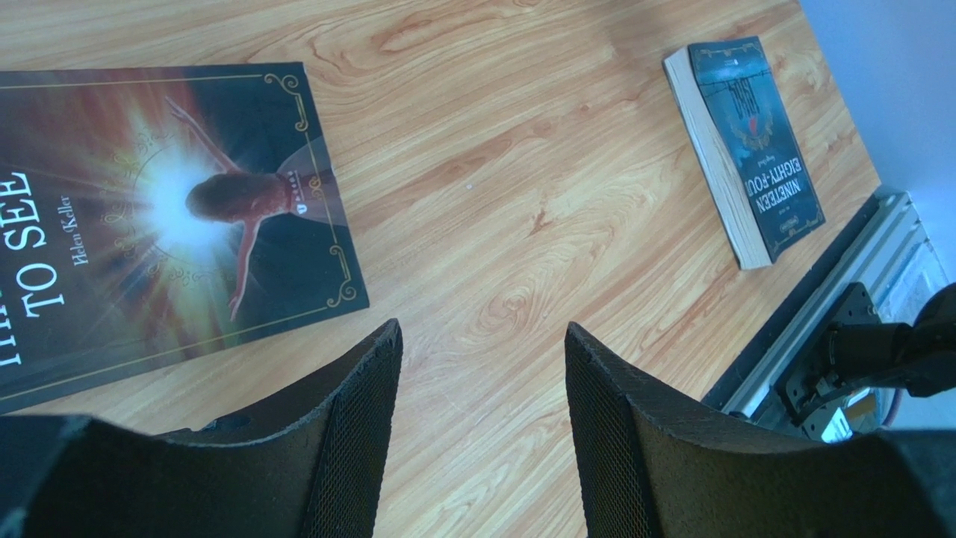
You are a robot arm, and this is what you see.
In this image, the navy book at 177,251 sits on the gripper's left.
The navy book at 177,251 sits 23.9 cm from the camera.
